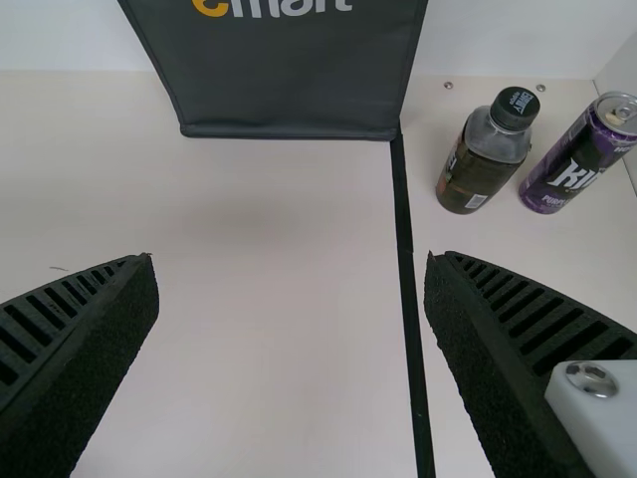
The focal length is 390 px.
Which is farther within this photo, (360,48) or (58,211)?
(58,211)

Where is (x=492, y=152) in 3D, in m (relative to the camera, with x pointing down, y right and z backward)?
(-0.085, 0.171, -0.384)

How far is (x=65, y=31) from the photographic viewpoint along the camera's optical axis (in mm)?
537

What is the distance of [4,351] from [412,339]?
40.2 centimetres

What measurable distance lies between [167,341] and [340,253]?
21.8 cm

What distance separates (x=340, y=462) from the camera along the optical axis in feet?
1.242

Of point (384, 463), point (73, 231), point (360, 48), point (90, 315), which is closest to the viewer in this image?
point (90, 315)

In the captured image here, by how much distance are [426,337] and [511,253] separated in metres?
0.153

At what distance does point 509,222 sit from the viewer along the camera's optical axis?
1.611ft

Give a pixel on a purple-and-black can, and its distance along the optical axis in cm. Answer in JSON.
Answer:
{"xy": [582, 153], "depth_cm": 39.4}

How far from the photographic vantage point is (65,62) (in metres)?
0.582

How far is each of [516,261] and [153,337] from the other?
429mm

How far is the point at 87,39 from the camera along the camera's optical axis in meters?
0.548

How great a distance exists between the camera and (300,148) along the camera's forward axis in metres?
0.535

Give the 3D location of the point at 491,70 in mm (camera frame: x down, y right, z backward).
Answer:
(-255, 261, -588)

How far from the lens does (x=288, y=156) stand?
529mm

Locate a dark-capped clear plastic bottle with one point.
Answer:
(488, 149)

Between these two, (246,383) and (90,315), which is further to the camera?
(246,383)

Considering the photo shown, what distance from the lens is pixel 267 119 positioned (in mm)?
517
